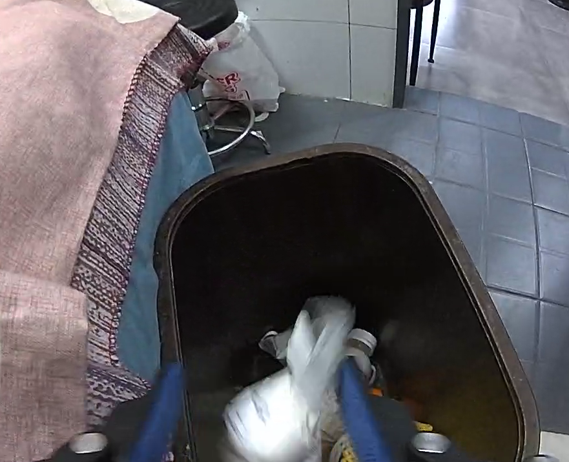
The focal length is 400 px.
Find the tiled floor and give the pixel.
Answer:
[506, 157]

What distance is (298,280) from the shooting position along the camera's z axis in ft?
1.455

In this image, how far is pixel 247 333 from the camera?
0.491 meters

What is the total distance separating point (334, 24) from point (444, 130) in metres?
0.454

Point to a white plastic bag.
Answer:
[286, 421]

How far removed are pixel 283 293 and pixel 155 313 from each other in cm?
24.0

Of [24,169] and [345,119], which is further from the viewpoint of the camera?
[345,119]

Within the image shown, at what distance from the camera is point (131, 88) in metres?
0.205

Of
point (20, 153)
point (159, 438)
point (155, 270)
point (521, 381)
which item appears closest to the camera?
point (159, 438)

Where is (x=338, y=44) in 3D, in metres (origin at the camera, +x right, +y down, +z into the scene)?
(0.165, -0.557, 1.083)

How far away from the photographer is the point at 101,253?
153mm

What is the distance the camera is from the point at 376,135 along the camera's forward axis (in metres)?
1.127

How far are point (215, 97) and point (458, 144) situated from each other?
720 millimetres

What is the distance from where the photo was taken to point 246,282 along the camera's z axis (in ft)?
1.358

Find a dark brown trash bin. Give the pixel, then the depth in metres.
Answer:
[467, 269], 0.240 metres

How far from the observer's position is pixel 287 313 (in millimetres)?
493

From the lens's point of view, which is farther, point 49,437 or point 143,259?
point 143,259

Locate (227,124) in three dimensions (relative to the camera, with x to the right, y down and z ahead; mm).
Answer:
(-164, -316, 1140)

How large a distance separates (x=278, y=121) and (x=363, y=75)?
30.4cm

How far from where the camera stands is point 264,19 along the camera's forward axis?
1.081m

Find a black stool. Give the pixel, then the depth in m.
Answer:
[196, 8], 0.797 m
